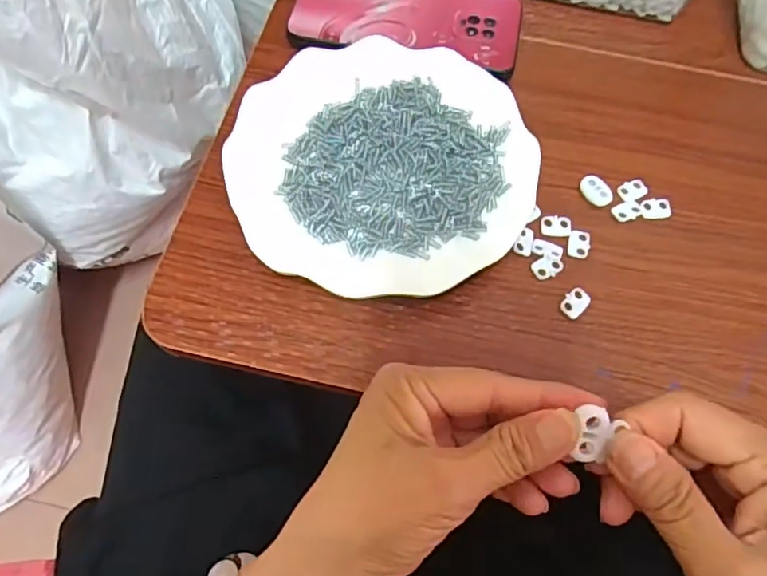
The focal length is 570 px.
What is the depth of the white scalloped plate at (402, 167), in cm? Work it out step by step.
Edge pixels: (222, 163), (541, 163)
Physical size ~ 19.9 cm
Size in pixels = 541 - 222 = 319 px
Distance from the camera = focal length * physical size / size in pixels = 570 * 19.9 / 319 = 35.6 cm
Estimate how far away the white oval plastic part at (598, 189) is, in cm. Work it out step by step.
Edge pixels: (582, 178), (609, 204)
Physical size ~ 2.4 cm
Size in pixels = sqrt((609 - 582)**2 + (204 - 178)**2) = 37 px
Distance from the camera = focal length * physical size / size in pixels = 570 * 2.4 / 37 = 37.0 cm
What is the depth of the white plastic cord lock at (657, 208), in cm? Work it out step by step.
Edge pixels: (639, 208), (671, 209)
Physical size ~ 2.0 cm
Size in pixels = sqrt((671 - 639)**2 + (209 - 208)**2) = 32 px
Distance from the camera = focal length * physical size / size in pixels = 570 * 2.0 / 32 = 35.6 cm
